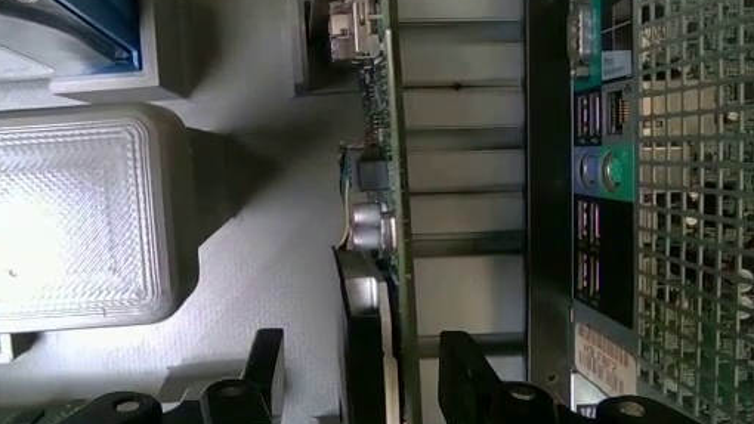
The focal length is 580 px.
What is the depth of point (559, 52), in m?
0.20
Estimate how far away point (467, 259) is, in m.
0.22
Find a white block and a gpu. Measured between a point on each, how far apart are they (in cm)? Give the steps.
White block: at (67, 216), depth ≈ 7.2 cm
Gpu: at (374, 195), depth ≈ 14.3 cm
Difference across the image ≈ 4.5 cm
Depth difference = 14.3 - 7.2 = 7.1 cm
Total distance = sqrt(difference across the image^2 + depth difference^2) = sqrt(4.5^2 + 7.1^2) = 8.4 cm
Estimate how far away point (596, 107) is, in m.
0.18
